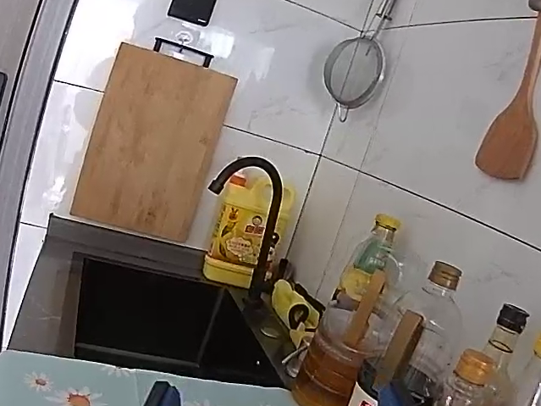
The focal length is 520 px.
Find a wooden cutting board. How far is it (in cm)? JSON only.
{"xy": [159, 119], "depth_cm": 99.8}
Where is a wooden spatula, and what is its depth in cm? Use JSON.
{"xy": [507, 147], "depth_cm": 61.2}
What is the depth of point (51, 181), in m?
0.996
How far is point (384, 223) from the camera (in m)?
0.767
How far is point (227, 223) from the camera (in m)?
1.076
